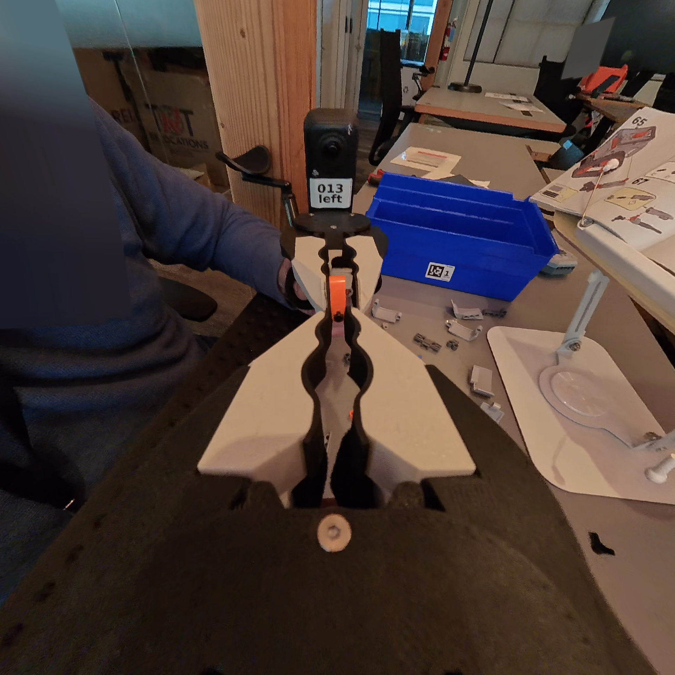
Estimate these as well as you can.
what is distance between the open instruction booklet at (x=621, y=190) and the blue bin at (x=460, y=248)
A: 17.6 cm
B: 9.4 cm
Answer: A
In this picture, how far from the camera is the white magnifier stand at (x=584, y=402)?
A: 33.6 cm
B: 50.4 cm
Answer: A
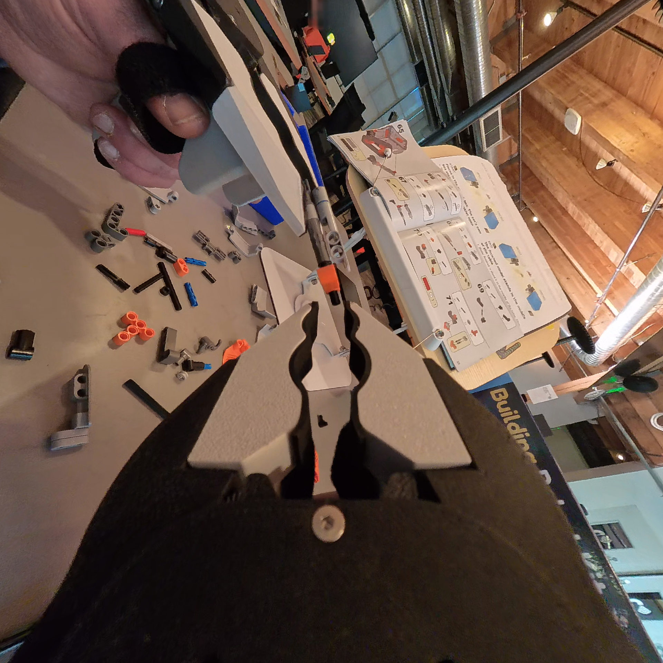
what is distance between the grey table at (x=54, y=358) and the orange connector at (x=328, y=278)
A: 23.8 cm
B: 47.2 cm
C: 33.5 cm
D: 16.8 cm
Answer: D
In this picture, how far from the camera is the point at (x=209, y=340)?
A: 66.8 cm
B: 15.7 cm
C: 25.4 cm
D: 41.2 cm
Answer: C
